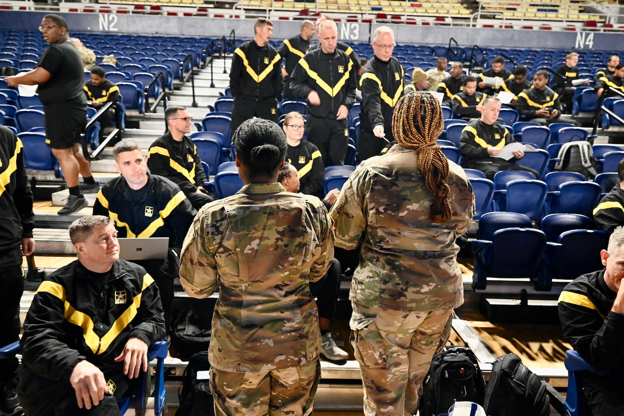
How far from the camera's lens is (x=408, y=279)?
1.95 meters

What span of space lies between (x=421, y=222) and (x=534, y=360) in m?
1.96

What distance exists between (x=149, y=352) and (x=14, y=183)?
4.30 ft

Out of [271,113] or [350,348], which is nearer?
[350,348]

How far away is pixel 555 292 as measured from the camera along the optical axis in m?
3.78

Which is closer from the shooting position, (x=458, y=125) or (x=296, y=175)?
(x=296, y=175)

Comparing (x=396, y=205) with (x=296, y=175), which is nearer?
(x=396, y=205)

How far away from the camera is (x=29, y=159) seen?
525 centimetres

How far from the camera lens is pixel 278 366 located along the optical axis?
1764mm

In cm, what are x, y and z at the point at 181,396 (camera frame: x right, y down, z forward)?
(-70, 101, 265)

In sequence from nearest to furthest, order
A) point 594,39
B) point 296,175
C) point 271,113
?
point 296,175, point 271,113, point 594,39

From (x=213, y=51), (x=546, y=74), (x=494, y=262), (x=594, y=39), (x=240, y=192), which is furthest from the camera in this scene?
(x=594, y=39)

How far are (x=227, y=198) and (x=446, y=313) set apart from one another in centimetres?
102

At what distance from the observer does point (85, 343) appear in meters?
2.26

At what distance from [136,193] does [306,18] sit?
12779 millimetres

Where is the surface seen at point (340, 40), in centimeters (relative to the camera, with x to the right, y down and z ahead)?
(85, -490, 1442)

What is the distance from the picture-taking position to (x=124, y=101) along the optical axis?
7.73 meters

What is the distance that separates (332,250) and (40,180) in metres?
4.76

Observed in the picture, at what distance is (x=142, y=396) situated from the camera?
2.32 metres

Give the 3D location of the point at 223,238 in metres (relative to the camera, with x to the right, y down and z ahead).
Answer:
(-0.30, 0.10, 1.68)

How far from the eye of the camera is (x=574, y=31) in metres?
15.7

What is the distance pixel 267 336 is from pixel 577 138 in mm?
6109

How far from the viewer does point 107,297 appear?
2.35 meters
